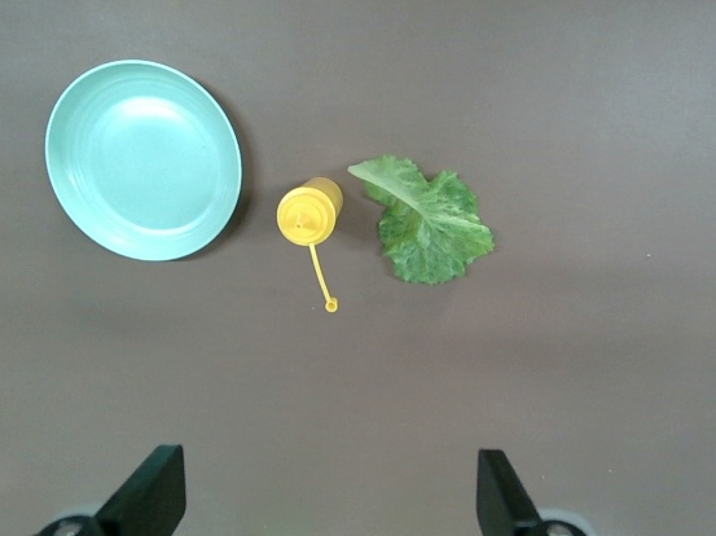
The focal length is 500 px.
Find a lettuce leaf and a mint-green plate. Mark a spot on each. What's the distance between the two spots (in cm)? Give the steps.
Lettuce leaf: at (433, 231), depth ~ 53.0 cm
Mint-green plate: at (141, 146), depth ~ 52.1 cm
Offset across the image ~ 31.8 cm
Depth offset = 53.0 - 52.1 = 0.9 cm
Distance = sqrt(offset across the image**2 + depth offset**2) = sqrt(31.8**2 + 0.9**2) = 31.8 cm
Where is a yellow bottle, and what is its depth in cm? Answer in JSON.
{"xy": [308, 210], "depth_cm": 39.1}
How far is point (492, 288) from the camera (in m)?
0.565
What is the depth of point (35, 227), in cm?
54.9
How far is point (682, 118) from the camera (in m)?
0.513
